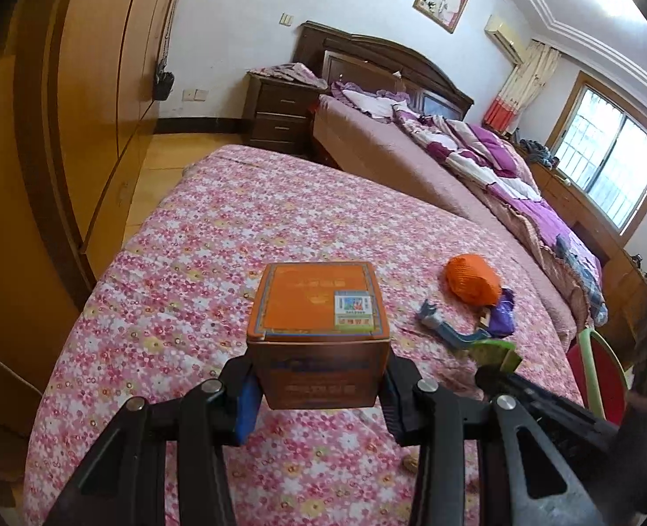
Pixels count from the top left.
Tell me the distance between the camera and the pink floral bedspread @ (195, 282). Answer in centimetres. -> 19.0
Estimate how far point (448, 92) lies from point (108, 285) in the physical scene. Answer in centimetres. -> 306.5
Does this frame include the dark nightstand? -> yes
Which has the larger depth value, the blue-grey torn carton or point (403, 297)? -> not in this picture
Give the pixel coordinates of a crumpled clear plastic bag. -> not in view
